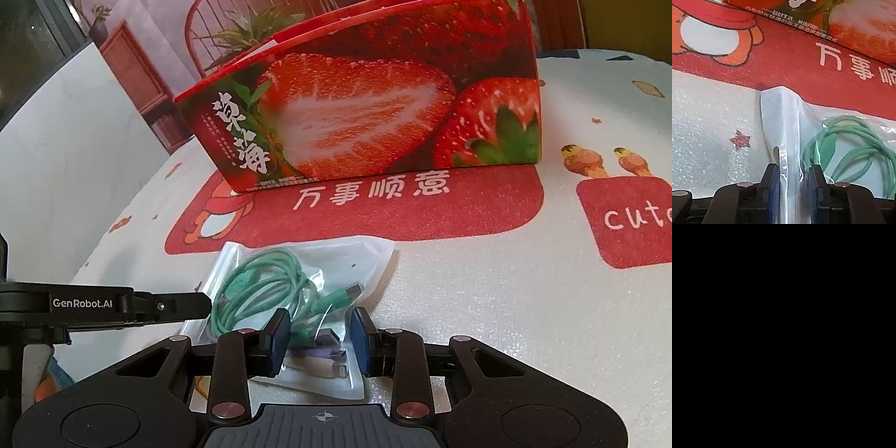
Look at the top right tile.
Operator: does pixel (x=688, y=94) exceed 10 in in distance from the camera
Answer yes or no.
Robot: No.
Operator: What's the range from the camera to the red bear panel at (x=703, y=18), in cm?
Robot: I'd say 21.7 cm.
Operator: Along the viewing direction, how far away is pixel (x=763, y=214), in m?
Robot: 0.096 m.
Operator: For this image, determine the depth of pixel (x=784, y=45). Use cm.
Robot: The camera is 23.5 cm from pixel (x=784, y=45).
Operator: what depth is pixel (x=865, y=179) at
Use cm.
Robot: Maybe 17.8 cm.
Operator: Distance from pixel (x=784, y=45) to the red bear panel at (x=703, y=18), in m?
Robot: Around 0.068 m.
